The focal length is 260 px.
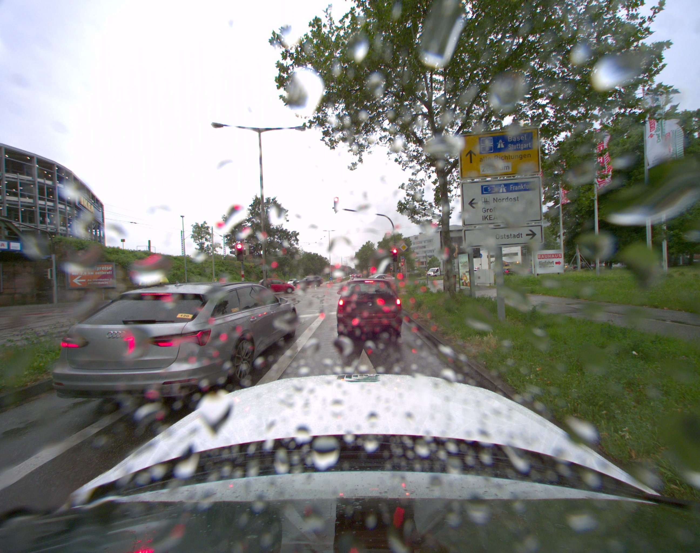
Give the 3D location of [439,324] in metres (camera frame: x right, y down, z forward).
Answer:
(2.20, 1.26, 6.78)

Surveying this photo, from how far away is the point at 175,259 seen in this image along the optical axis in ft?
148

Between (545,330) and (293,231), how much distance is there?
63.4 meters

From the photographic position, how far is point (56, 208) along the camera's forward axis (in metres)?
56.9

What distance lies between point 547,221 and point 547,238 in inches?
16.4

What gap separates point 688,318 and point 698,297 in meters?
3.68

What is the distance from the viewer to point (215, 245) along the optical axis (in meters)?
46.4

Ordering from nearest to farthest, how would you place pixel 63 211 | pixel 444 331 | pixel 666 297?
1. pixel 444 331
2. pixel 666 297
3. pixel 63 211

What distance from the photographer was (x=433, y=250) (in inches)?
281

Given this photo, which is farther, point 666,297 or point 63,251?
point 63,251

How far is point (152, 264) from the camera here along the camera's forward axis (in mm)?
35013

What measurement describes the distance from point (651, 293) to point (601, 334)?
28.9 feet

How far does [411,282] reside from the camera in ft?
83.2

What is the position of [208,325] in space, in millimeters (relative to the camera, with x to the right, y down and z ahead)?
(-1742, 591, 3120)

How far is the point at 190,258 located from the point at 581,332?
57.3 meters

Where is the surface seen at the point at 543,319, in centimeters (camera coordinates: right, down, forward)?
(445, 104, 618)

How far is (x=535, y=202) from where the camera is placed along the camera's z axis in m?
6.61

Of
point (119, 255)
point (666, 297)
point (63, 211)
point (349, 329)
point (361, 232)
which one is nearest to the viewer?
point (349, 329)

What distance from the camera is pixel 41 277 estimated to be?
89.6 ft

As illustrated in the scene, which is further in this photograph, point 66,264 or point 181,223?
point 181,223

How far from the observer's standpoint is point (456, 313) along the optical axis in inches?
319

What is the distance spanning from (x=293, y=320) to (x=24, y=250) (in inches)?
1474

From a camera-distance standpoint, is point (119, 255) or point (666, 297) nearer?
point (666, 297)
